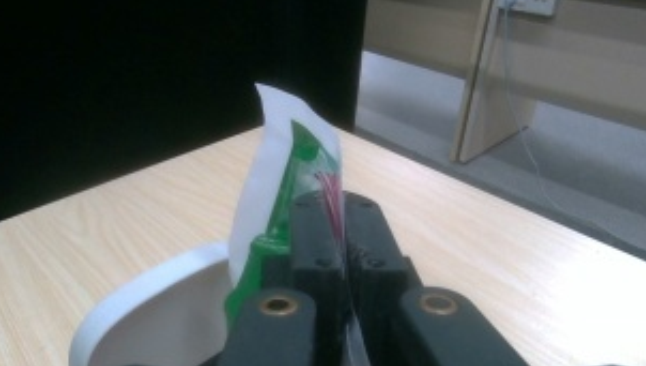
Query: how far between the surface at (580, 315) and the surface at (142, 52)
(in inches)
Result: 35.9
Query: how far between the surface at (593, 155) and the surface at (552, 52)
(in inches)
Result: 26.3
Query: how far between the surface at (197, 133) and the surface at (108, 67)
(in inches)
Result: 10.8
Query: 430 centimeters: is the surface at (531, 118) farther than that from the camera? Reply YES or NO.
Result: NO
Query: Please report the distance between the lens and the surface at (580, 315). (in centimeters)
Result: 37.4
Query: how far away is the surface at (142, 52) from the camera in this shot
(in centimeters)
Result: 96.3
